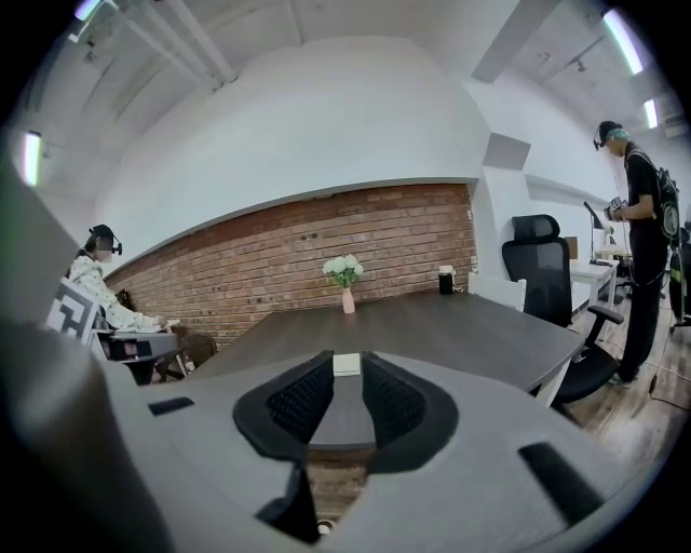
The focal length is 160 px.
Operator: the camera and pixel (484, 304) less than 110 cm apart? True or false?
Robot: true
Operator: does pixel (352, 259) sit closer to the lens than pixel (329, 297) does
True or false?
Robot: true
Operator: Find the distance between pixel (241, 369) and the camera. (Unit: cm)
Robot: about 41.0 cm
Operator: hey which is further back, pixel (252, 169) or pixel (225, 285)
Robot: pixel (225, 285)
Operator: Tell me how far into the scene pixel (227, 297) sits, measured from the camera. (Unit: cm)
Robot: about 103.6 cm
